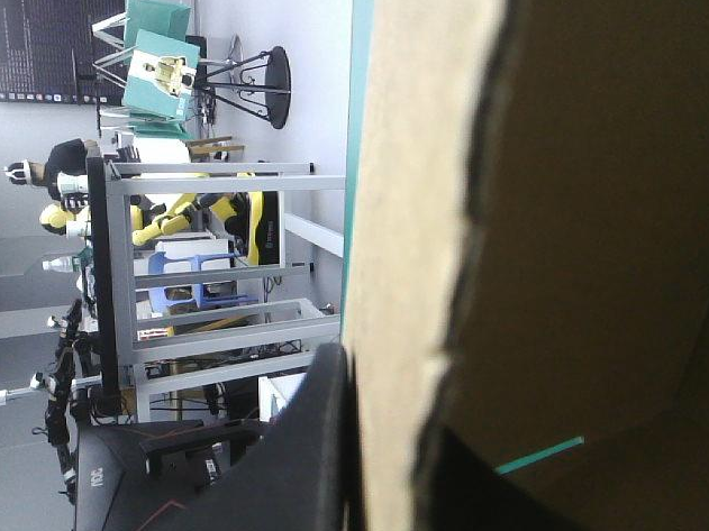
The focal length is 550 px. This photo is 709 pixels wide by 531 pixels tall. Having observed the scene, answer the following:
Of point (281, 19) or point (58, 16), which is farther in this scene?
point (58, 16)

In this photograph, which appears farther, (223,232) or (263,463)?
(223,232)

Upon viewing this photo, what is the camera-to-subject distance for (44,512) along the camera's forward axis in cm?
314.9

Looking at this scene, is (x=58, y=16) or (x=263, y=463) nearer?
(x=263, y=463)

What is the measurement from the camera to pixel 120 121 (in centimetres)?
306.7

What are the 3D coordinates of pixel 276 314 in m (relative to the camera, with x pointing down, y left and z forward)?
(0.259, 0.408, 2.936)

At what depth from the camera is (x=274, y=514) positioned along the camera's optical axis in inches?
2.45

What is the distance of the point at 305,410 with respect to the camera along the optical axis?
89 mm

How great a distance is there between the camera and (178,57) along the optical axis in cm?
288.0

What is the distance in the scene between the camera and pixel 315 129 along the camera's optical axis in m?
2.65

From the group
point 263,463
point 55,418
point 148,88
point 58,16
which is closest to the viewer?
point 263,463

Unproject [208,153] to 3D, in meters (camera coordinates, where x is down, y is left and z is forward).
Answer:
(-0.752, 0.975, 3.681)

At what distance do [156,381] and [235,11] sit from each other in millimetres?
2835

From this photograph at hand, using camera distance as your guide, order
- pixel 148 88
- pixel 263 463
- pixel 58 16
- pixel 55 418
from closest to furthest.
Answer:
pixel 263 463 → pixel 55 418 → pixel 148 88 → pixel 58 16

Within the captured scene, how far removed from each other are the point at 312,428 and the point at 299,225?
2.60m

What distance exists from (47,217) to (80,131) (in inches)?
76.20

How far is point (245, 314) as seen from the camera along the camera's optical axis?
109.50 inches

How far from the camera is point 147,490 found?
141.8 cm

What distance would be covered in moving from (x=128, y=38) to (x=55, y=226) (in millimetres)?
1066

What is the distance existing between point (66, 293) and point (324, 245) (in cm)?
361.8

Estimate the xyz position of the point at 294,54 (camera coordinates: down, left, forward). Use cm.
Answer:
(-108.9, 30.6, 281.5)

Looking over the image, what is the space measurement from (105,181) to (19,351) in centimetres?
378.3

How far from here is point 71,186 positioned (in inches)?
95.62
